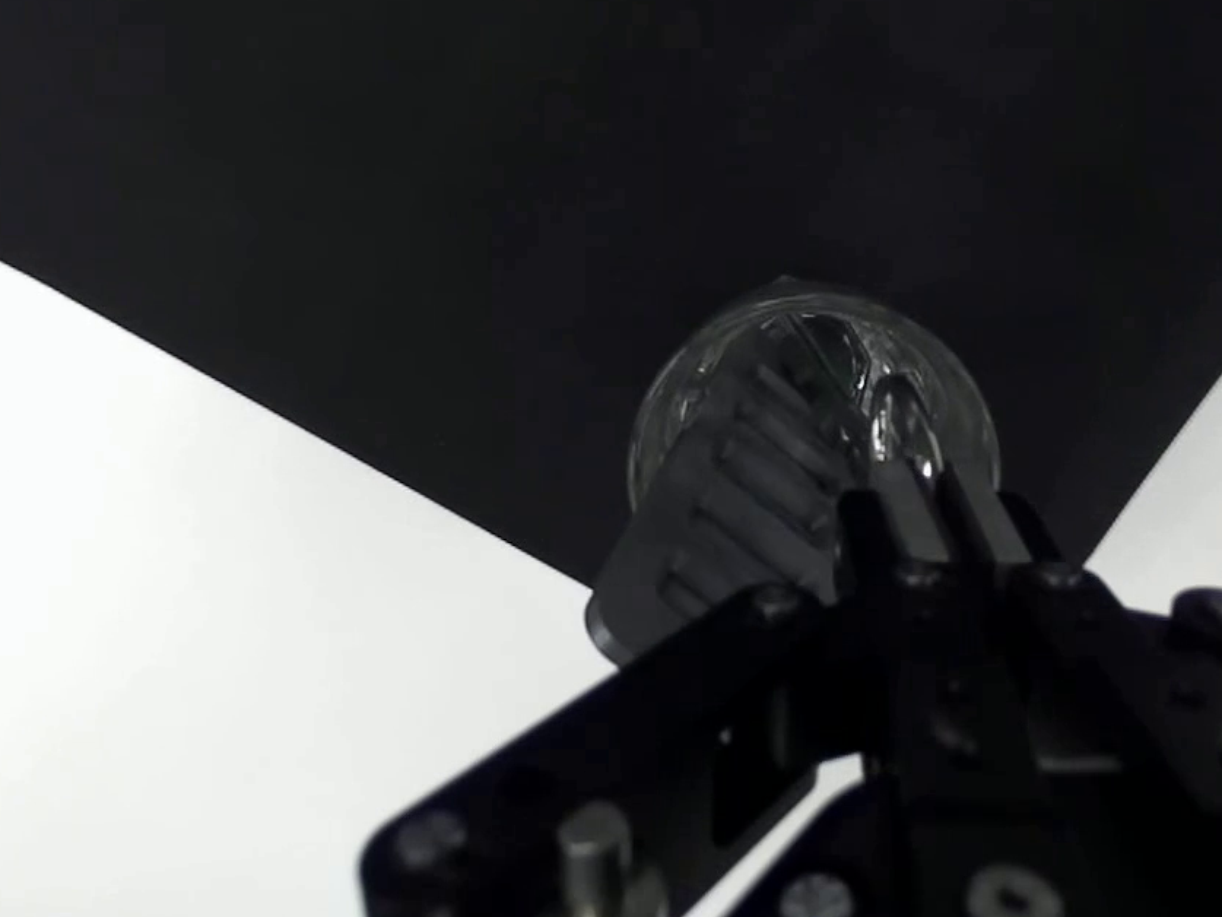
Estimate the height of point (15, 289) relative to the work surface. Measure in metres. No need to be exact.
Its height is 0.00 m.
